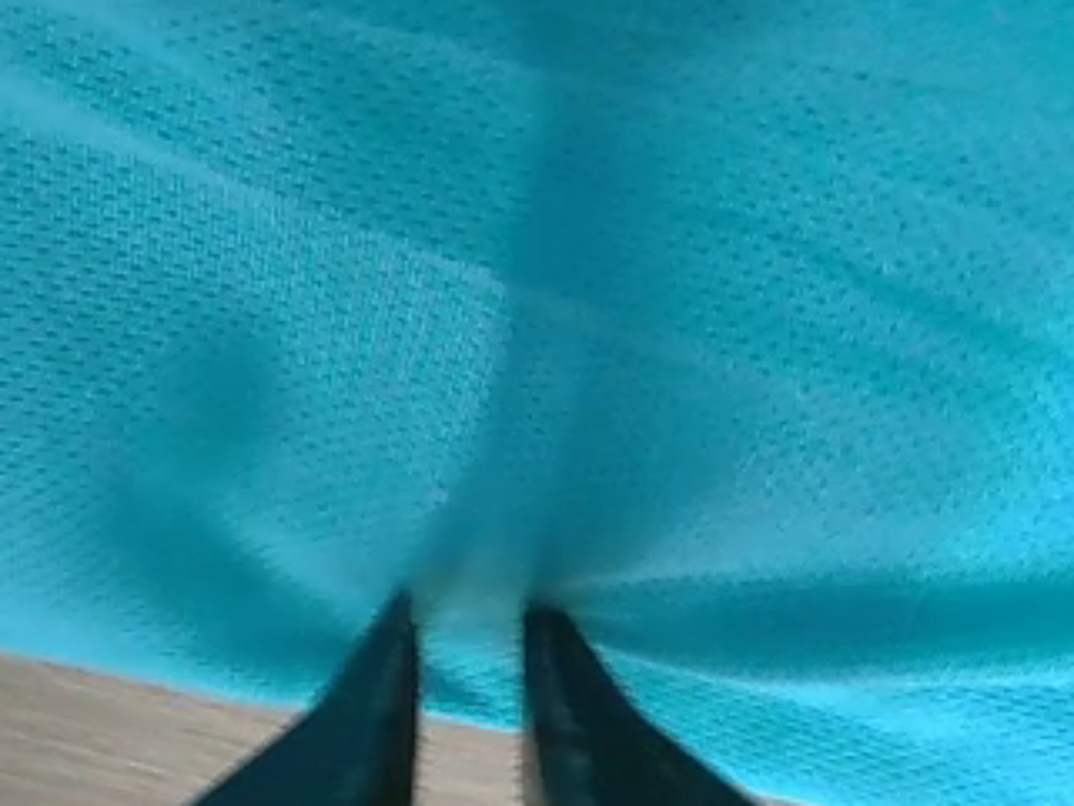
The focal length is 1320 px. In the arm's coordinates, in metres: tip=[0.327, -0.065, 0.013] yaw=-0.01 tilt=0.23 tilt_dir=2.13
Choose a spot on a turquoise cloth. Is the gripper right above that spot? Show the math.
Turquoise cloth: at (122, 168)
Going straight down, the gripper lands at: (478, 629)
Offset right in the image ≈ -0.033 m
Offset up in the image ≈ 0.055 m
Image right, in the arm's axes = (cos(yaw), sin(yaw)) = (cos(-0.01), sin(-0.01)) = (1.000, -0.010)
Image up, in the arm's axes = (-sin(yaw), cos(yaw)) = (0.010, 1.000)
Move = offset right · image right + offset up · image up = -0.033 · (1.000, -0.010) + 0.055 · (0.010, 1.000) = (-0.032, 0.055) m
New position = tip + move = (0.327, -0.065) + (-0.032, 0.055) = (0.295, -0.010) m
Distance to move = √((-0.032)² + 0.055²) = 0.064 m
Lined up (within 0.02 m)? 0.064 ≥ 0.02, so no
